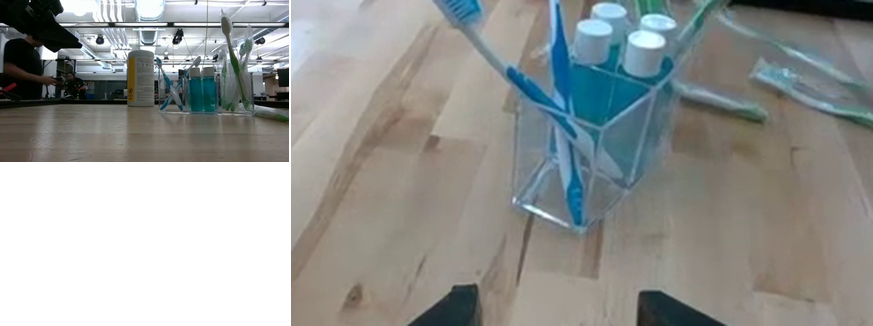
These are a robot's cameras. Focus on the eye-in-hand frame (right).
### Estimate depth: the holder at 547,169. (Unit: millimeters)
about 374 mm

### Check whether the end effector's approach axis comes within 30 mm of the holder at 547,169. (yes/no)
no

